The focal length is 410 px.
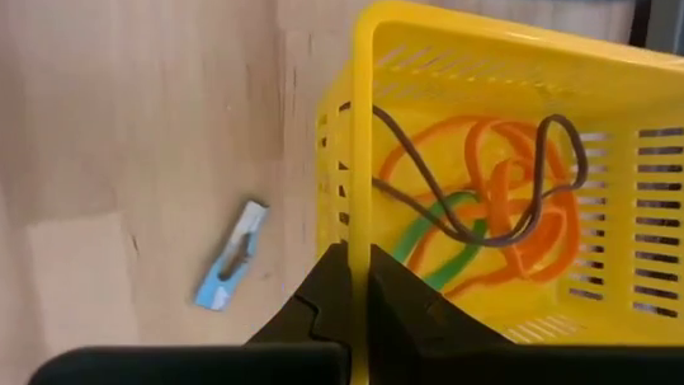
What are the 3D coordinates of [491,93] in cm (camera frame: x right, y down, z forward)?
(5.7, -3.8, 16.0)

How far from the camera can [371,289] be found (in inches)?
3.39

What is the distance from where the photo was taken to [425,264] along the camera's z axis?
0.574 ft

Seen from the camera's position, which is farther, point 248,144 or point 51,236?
point 248,144

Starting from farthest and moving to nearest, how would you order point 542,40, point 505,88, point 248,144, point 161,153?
point 248,144, point 161,153, point 505,88, point 542,40

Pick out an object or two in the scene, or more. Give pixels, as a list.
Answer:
- green band [413, 234]
- brown band [537, 187]

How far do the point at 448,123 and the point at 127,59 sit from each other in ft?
0.51

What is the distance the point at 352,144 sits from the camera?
0.09m

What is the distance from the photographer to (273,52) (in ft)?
0.76

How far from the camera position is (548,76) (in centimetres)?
14.2

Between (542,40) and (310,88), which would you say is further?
(310,88)

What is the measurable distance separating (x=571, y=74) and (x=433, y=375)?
0.400ft

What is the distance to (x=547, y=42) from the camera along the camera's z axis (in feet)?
0.38

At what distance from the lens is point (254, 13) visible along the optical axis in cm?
22.1

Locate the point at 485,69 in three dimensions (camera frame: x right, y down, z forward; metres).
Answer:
(0.046, -0.040, 0.135)

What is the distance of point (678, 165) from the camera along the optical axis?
0.541ft

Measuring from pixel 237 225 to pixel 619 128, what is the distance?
19.5 cm

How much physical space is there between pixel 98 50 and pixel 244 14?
0.08 meters
